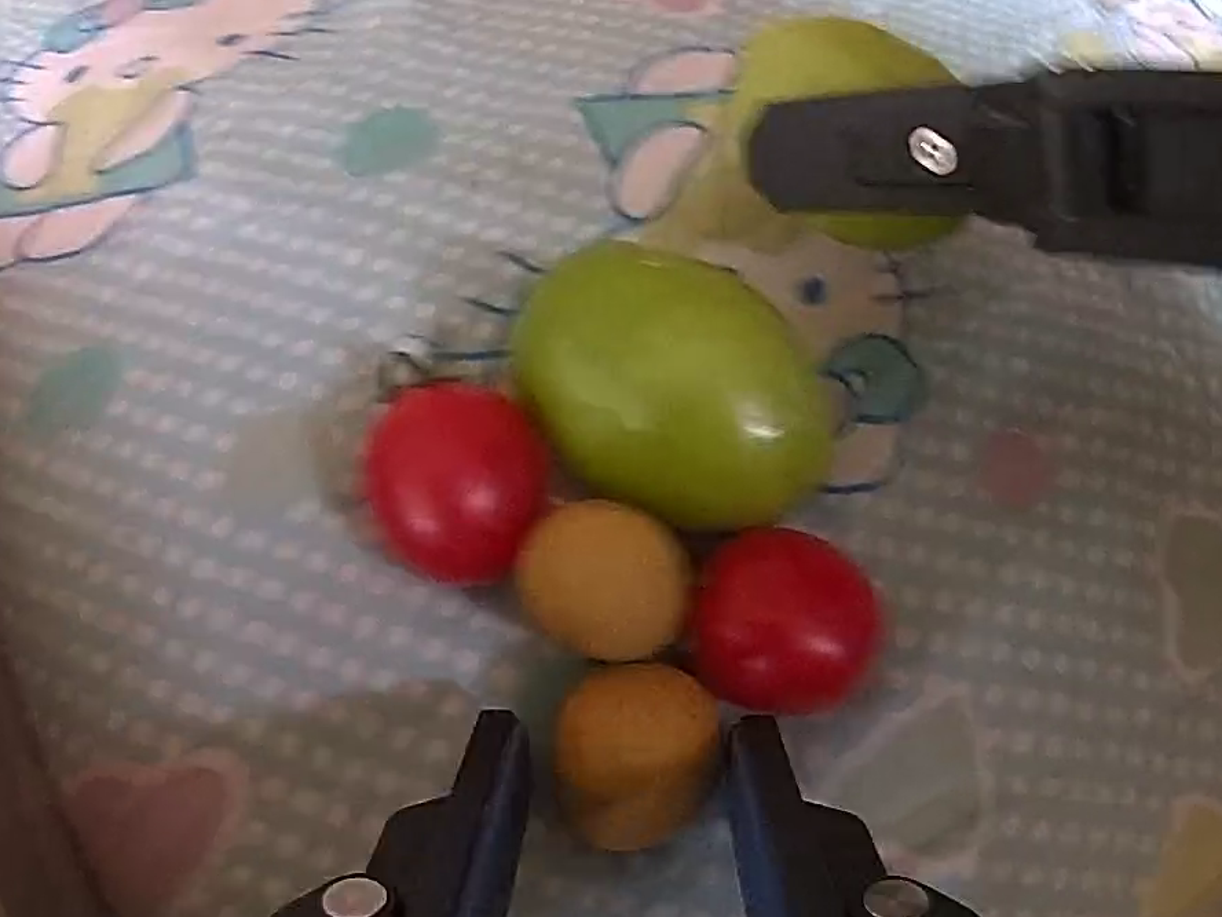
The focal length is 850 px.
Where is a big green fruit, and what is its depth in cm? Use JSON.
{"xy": [670, 387], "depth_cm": 12.1}
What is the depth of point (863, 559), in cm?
14.1
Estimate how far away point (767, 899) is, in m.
0.08
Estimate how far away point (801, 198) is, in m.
0.12
